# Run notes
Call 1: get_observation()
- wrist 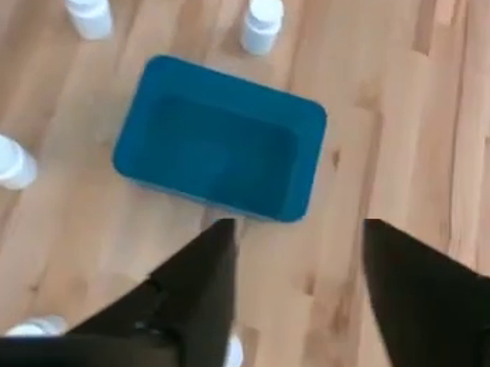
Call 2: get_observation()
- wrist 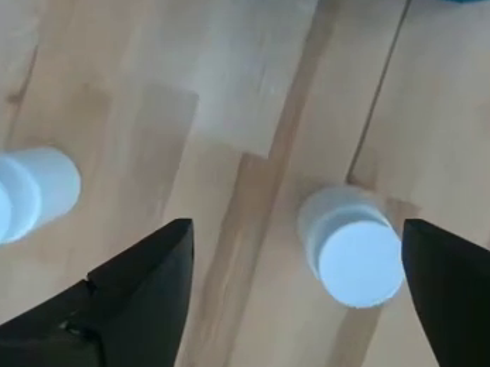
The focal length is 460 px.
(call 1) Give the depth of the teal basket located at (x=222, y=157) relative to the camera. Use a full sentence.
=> Relative to the camera, the teal basket located at (x=222, y=157) sits at a depth of 19.6 inches.
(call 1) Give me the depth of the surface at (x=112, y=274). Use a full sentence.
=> The surface at (x=112, y=274) lies at roughly 18.1 inches from the camera.
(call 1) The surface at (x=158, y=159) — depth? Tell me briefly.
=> The surface at (x=158, y=159) sits 19.2 inches from the camera.
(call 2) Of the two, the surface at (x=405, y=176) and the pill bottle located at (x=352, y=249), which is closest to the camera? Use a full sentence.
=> Weighing the surface at (x=405, y=176) against the pill bottle located at (x=352, y=249) for camera distance, the nearer is the pill bottle located at (x=352, y=249).
